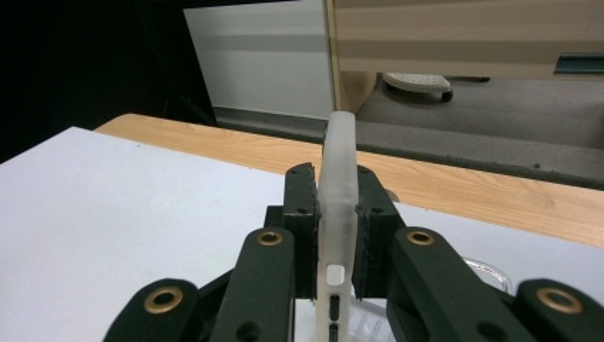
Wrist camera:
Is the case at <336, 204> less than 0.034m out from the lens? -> no
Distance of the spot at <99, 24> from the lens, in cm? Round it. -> roughly 124cm
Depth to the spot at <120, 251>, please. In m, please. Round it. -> roughly 0.30m
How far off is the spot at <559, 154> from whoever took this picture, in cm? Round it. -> roughly 121cm
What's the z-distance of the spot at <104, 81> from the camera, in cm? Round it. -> roughly 130cm
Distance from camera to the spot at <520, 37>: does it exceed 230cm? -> no
